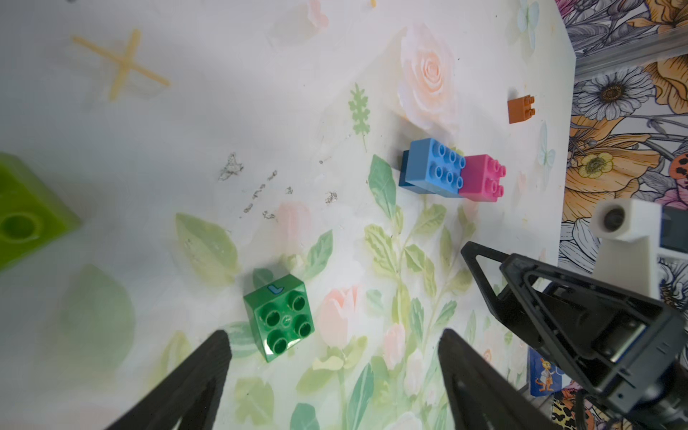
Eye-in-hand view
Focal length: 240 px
If the camera were rotated 180 degrees about its viewing axis, would the blue brick at column 433, row 163 appear to the left of the gripper?
1) no 2) yes
-> 2) yes
Someone meant to say 'the left one' of the blue brick at column 433, row 163 and the green brick at column 278, row 308, as the camera sees them, but said 'the right one' by mistake. Which did they intend, the blue brick at column 433, row 163 or the green brick at column 278, row 308?
1) the green brick 2) the blue brick
-> 1) the green brick
A scanner reads this picture one horizontal line at a time, beginning with the bottom line. Which of the green brick at column 278, row 308 or the blue brick at column 433, row 163 does it reach first?
1) the blue brick 2) the green brick
-> 2) the green brick
